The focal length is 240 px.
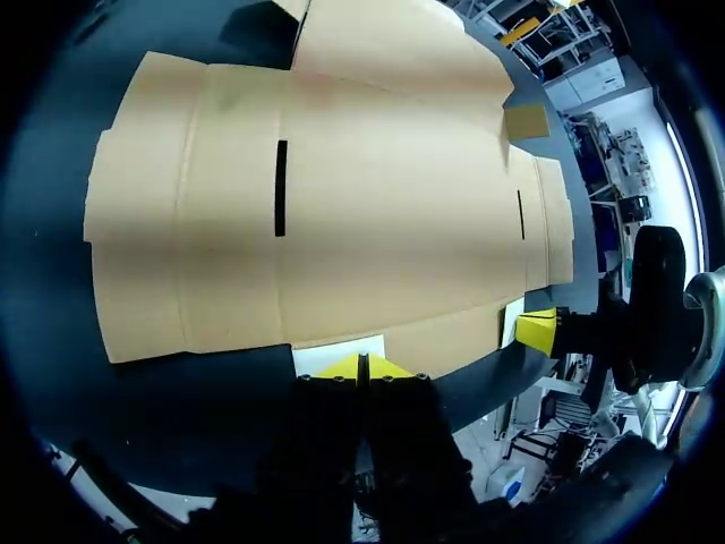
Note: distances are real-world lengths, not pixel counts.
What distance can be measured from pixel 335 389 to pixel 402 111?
0.15 m

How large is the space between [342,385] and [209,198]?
0.09m

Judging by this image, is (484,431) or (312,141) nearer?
(312,141)

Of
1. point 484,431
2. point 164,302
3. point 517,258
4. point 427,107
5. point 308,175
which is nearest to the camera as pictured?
point 164,302

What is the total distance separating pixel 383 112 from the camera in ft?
0.40

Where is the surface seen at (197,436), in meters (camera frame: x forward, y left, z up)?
(0.070, 0.079, -0.080)

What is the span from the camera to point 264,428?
0.09m

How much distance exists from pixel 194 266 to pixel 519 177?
0.26m

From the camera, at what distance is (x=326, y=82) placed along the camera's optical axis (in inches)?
4.30

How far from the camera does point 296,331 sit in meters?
0.10

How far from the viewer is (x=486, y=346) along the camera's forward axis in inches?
5.76

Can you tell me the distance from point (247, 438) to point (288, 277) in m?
0.08

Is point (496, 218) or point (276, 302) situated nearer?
point (276, 302)

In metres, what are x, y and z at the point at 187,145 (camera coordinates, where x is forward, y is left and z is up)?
(0.079, 0.083, 0.057)

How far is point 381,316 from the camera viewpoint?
0.372 feet

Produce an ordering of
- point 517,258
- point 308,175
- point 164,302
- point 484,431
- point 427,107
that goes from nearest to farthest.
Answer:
point 164,302, point 308,175, point 427,107, point 517,258, point 484,431

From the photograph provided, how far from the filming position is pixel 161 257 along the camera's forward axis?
0.241ft

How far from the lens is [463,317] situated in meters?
0.14

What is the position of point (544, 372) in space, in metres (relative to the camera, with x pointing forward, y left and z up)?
(0.194, -0.203, -0.120)

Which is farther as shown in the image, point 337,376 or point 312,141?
point 312,141

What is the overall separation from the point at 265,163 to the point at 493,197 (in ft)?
0.51

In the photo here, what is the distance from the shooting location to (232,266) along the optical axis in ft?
0.29

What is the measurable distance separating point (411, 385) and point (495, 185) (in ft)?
0.53
